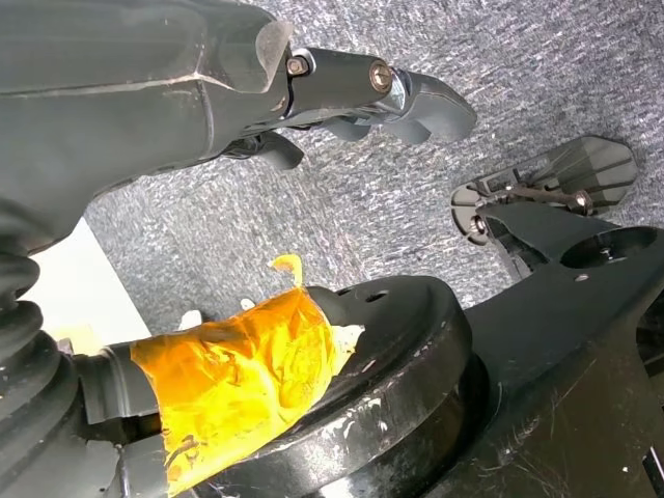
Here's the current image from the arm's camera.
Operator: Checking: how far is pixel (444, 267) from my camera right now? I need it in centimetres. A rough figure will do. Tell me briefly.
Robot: Along the camera's viewing axis, pixel (444, 267) is 90 centimetres out.
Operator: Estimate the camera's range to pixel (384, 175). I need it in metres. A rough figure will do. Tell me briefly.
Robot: Relative to the camera, pixel (384, 175) sits at a depth of 0.89 metres.
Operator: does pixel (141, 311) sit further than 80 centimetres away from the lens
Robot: Yes
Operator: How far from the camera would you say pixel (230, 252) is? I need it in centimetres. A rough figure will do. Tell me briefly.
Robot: Pixel (230, 252) sits 122 centimetres from the camera.
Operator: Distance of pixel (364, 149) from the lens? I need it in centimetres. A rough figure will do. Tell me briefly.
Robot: The estimated depth of pixel (364, 149) from the camera is 89 centimetres.
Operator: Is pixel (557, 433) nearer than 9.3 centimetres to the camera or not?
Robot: No
